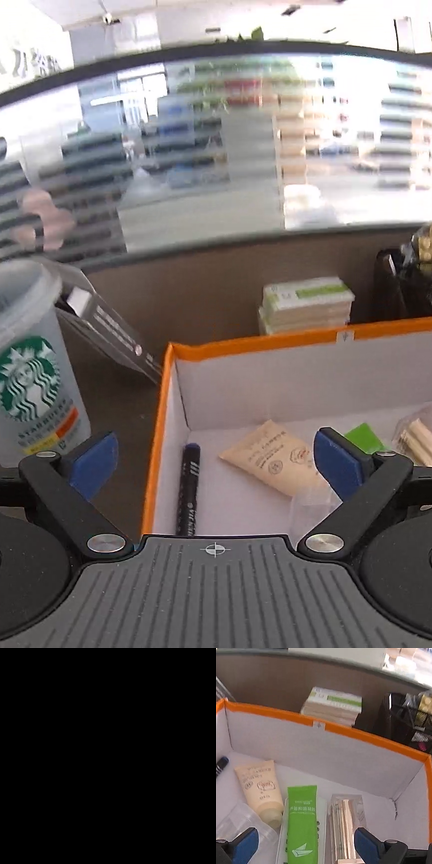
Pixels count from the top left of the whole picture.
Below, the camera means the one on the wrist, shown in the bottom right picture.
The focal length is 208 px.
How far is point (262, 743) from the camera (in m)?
0.301
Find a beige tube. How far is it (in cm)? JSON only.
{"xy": [261, 789], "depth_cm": 25.8}
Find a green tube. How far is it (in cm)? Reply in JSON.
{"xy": [303, 831], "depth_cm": 23.1}
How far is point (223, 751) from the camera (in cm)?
31.7
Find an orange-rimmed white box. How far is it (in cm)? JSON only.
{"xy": [431, 791], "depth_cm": 19.4}
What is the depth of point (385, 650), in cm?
28.3
